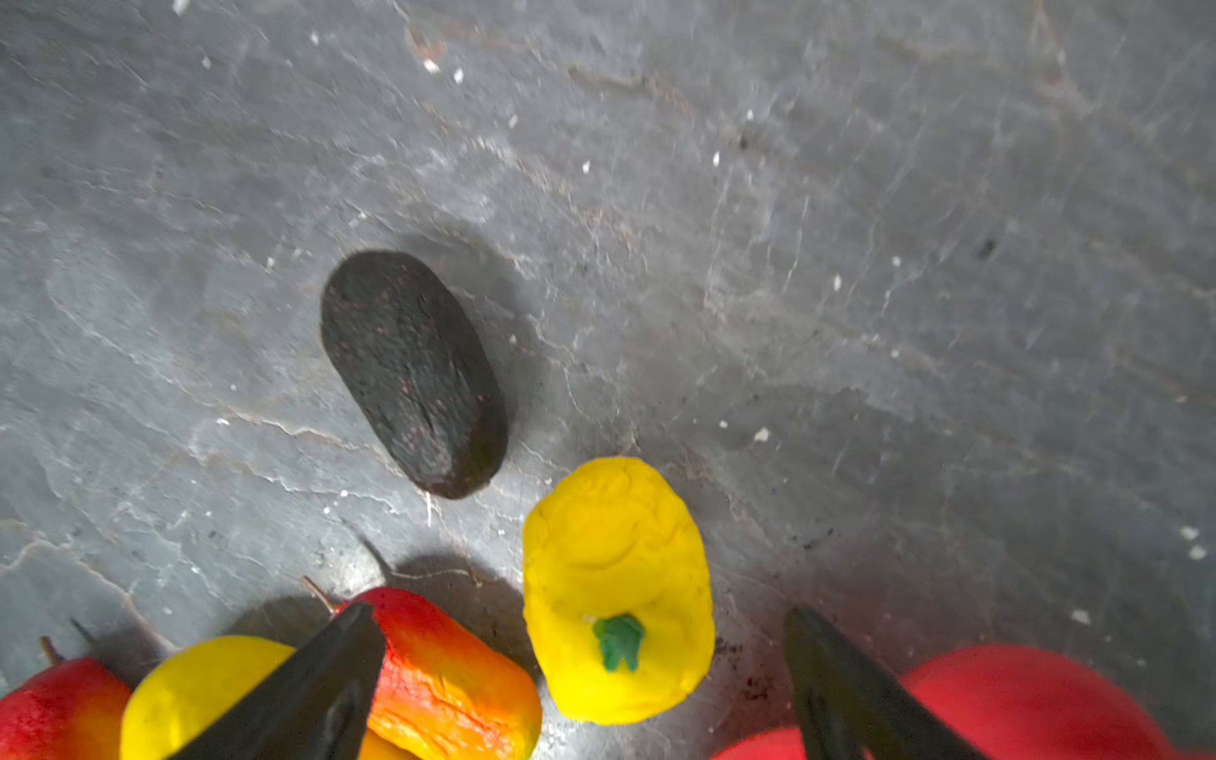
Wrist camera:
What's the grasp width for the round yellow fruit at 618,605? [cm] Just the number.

5.6

